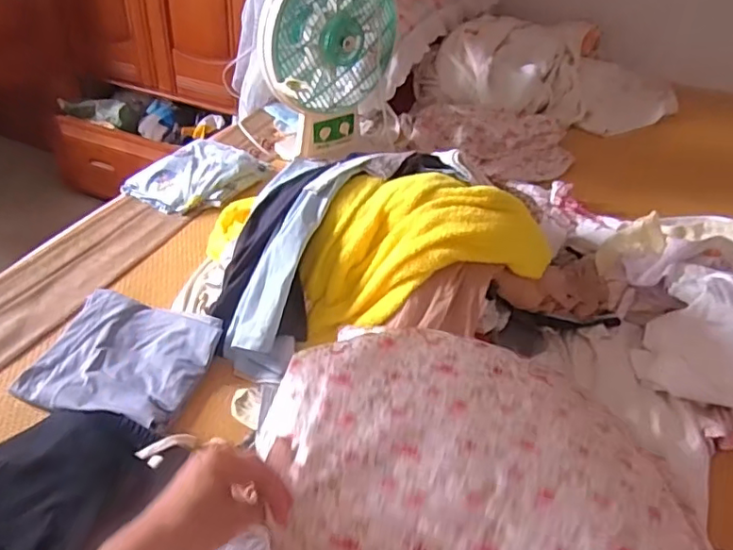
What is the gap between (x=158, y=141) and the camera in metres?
1.706

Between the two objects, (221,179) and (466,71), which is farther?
(466,71)

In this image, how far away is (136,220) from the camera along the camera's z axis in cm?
101.5

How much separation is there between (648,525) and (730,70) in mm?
1524

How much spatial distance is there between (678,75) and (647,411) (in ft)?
4.220

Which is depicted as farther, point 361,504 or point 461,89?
point 461,89

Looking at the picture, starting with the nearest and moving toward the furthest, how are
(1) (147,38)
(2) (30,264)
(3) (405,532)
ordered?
(3) (405,532) → (2) (30,264) → (1) (147,38)

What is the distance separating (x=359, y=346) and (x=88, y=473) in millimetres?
317

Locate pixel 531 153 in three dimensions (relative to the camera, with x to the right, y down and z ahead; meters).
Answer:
(0.337, -0.257, 1.278)

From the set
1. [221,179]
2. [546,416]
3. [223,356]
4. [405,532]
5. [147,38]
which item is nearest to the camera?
[405,532]

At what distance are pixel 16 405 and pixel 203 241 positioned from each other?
41.4cm

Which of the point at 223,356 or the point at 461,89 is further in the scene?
the point at 461,89

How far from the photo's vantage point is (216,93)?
1648 millimetres

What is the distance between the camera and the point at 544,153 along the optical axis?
1277mm

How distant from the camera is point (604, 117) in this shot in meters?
1.428

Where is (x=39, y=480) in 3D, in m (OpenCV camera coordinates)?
(-0.351, 0.221, 0.560)

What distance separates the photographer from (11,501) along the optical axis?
0.545m

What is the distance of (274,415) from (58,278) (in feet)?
1.770

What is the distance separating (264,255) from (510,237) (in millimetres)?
312

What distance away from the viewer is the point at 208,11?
149.5 cm

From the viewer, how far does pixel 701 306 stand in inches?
29.85

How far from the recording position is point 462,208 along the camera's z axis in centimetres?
73.0

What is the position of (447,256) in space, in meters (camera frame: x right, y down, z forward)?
(0.092, -0.022, 0.705)
